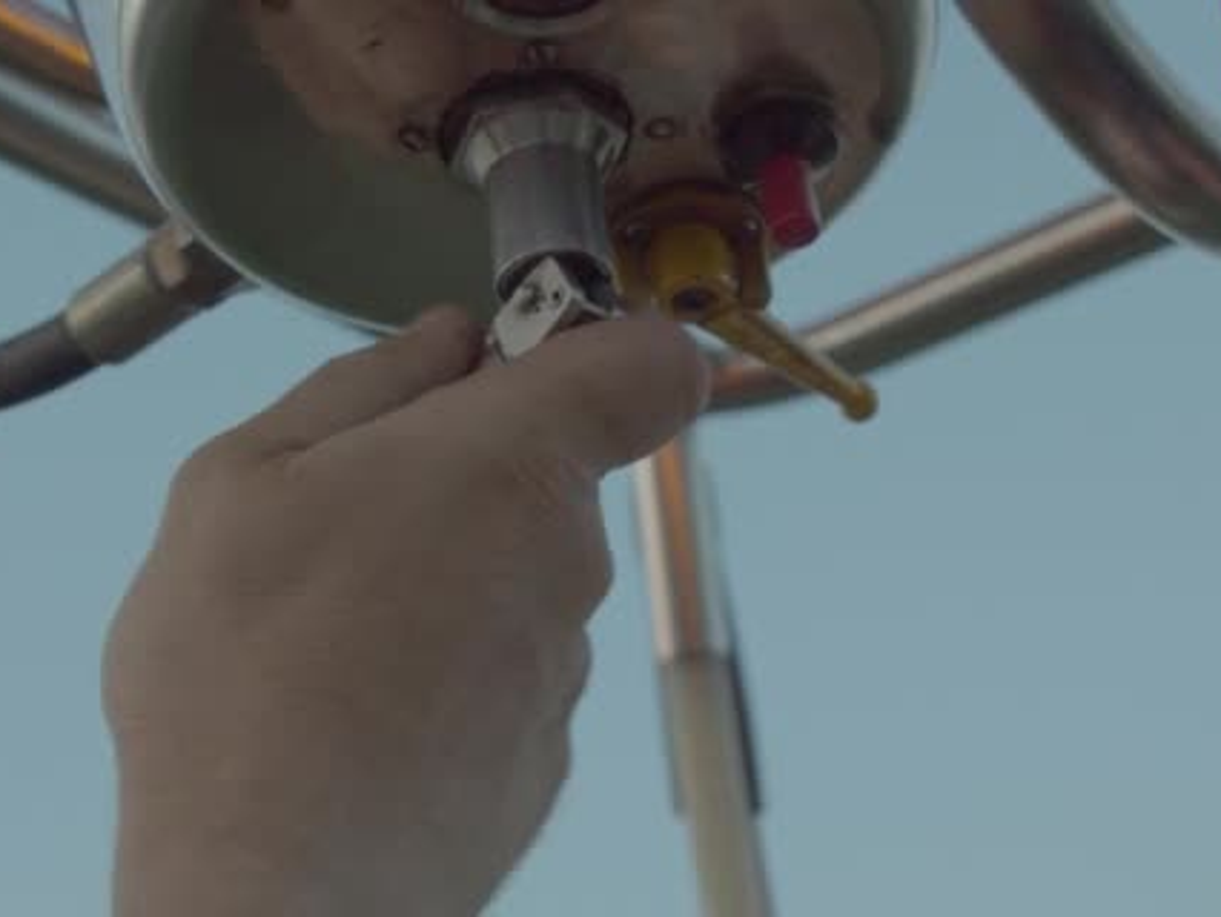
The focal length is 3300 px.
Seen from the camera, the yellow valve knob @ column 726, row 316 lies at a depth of 88.6 centimetres.
